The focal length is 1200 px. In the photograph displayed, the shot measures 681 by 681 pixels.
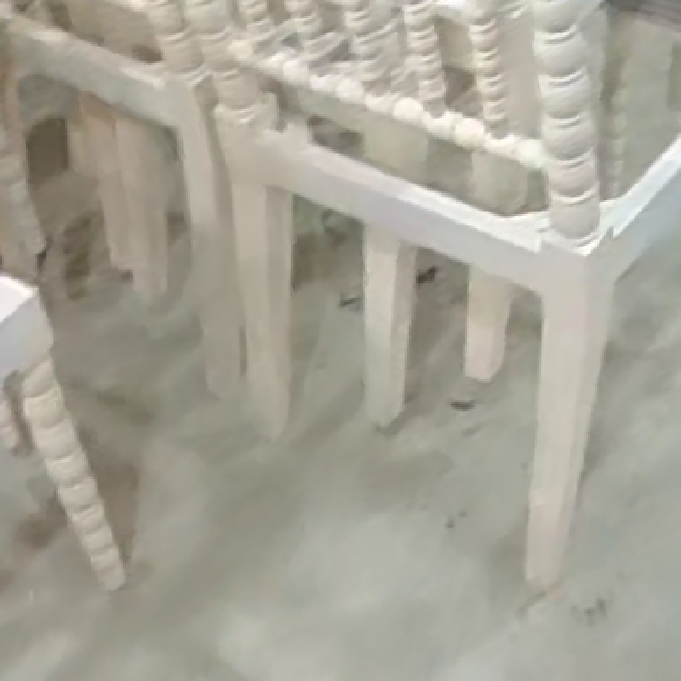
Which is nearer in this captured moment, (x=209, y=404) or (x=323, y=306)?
(x=209, y=404)

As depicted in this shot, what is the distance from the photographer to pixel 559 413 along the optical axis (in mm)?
1125

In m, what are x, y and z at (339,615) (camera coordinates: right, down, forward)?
(0.000, 0.278, 1.252)

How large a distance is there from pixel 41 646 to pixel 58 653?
1.02 inches

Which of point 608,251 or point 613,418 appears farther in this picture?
point 613,418

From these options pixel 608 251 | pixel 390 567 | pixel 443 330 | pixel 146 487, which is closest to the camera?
pixel 608 251

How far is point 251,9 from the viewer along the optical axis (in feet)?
3.41

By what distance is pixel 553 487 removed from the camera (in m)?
1.16

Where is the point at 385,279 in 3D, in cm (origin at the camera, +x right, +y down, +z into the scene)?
(4.7, -6.4, 125.2)

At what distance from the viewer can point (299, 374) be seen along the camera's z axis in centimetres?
150.5

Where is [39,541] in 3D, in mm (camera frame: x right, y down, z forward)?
(-337, 224, 1397)

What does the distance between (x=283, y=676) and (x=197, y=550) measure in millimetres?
190

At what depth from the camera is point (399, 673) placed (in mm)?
1197

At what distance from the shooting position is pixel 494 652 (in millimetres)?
1170

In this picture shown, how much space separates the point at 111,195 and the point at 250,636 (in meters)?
0.58

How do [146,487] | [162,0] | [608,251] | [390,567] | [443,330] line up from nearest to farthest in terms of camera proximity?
[608,251]
[162,0]
[390,567]
[146,487]
[443,330]

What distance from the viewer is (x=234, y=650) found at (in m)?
1.26

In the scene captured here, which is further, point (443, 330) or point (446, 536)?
point (443, 330)

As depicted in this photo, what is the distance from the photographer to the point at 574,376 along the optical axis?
1090mm

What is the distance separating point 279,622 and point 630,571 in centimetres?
36.4

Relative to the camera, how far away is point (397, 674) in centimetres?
119.8

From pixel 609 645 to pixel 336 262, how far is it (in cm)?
64.1

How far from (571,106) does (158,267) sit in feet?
2.57
